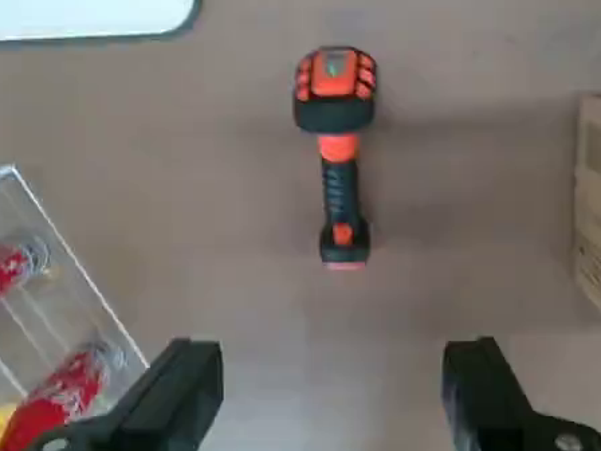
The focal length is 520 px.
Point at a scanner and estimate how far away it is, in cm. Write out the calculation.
Pixel: (333, 152)
Endpoints: (327, 267), (337, 47)
Size in pixels = sqrt((337 - 327)^2 + (267 - 47)^2) = 220 px
Physical size ≈ 19.9 cm
Distance = focal length * physical size / size in pixels = 520 * 19.9 / 220 = 47.0 cm
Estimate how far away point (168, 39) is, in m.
0.500
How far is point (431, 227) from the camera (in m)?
0.542
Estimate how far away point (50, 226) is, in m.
0.550
